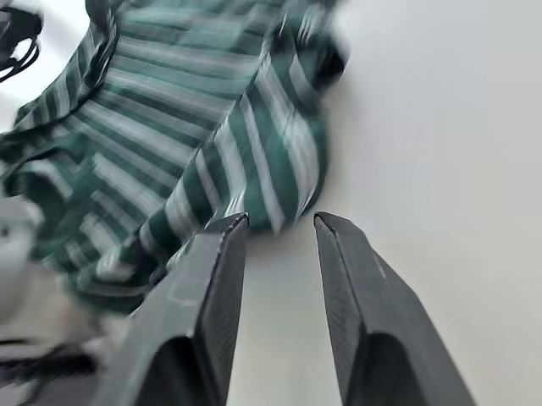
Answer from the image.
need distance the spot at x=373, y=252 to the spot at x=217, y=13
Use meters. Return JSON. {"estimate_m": 0.244}
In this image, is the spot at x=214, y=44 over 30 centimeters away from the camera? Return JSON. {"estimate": false}
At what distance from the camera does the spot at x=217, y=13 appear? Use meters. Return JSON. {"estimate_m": 0.216}
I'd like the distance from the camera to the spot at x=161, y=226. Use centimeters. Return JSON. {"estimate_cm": 17.1}
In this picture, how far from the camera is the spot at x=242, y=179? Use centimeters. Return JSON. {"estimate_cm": 15.4}
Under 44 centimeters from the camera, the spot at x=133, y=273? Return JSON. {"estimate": true}
